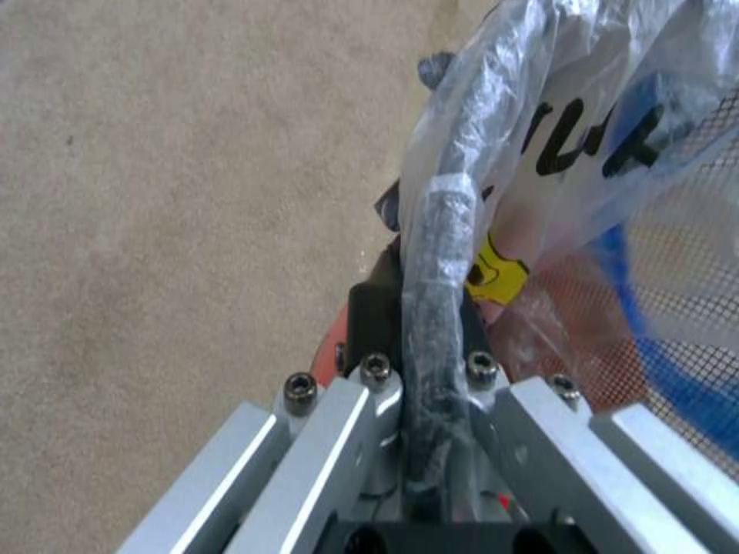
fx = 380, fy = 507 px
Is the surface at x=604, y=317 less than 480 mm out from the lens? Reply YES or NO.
YES
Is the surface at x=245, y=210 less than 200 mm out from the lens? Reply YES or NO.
NO
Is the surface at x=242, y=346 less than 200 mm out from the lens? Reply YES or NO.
NO
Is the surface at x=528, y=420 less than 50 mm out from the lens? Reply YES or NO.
NO
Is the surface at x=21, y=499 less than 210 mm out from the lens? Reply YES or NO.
NO
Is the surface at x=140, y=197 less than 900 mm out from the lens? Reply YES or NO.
YES
